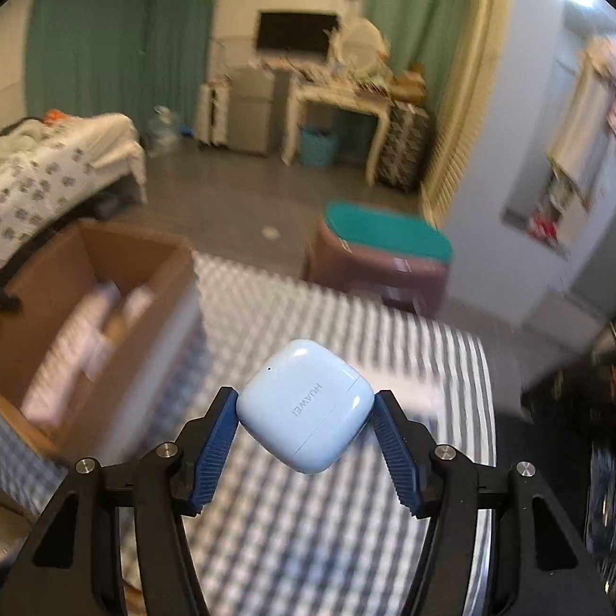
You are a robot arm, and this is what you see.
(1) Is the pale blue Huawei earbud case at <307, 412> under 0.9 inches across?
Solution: no
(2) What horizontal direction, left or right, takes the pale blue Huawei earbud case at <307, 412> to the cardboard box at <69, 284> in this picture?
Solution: left
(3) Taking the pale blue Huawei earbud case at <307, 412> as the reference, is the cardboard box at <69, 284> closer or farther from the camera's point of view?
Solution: farther
